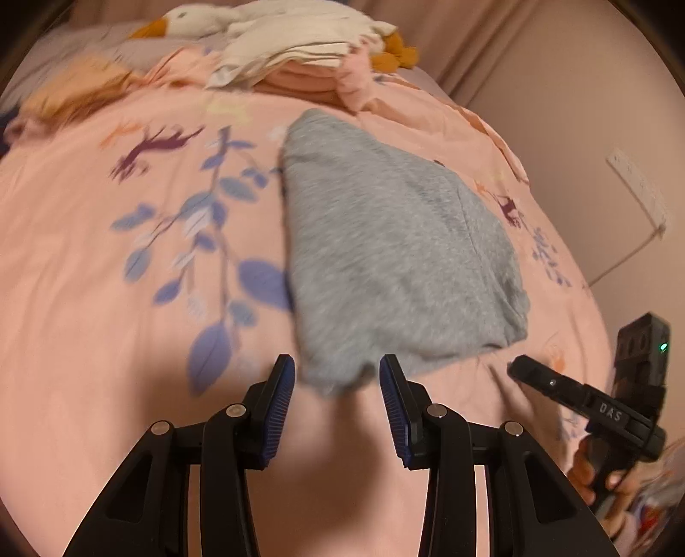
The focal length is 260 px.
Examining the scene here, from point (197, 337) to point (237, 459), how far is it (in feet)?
0.31

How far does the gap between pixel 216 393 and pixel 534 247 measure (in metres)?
0.56

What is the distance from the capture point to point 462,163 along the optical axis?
480mm

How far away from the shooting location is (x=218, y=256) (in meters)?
0.16

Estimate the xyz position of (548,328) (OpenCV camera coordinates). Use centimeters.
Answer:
(29.0, 4.8, 28.6)

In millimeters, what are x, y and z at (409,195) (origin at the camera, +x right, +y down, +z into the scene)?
(58, -84, 208)

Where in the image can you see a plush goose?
(188, 19)

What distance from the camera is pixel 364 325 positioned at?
0.14m

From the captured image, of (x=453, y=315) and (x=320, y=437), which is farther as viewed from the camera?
(x=453, y=315)

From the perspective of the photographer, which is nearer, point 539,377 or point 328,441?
point 328,441

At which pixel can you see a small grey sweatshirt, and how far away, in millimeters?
(394, 256), 169 millimeters

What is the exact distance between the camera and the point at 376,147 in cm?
22.8

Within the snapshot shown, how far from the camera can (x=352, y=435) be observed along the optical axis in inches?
5.33

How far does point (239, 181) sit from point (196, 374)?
6.53 inches

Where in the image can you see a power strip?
(638, 188)

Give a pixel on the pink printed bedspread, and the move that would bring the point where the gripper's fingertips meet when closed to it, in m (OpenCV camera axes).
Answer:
(128, 321), offset (-0.121, -0.019, -0.017)

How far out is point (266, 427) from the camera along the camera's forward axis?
0.07 meters

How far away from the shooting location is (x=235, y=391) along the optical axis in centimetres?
12.5

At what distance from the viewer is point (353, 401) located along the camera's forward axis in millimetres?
147

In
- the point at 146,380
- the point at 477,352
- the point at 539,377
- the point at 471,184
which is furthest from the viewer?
the point at 471,184
